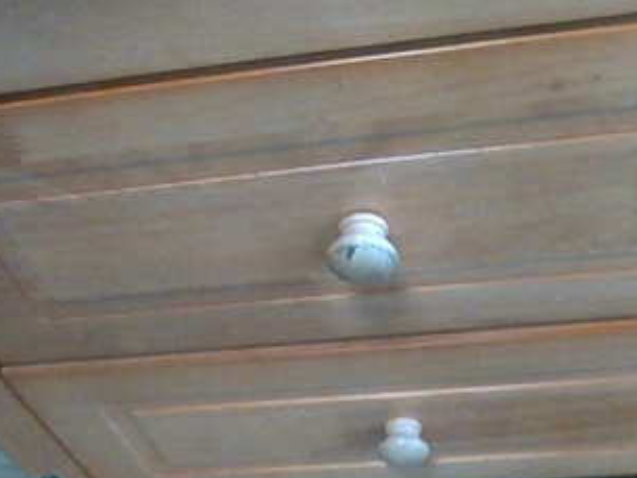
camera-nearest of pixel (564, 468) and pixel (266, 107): pixel (266, 107)
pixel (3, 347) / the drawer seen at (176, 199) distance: 13.7 cm
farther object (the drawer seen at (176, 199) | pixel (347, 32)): the drawer seen at (176, 199)
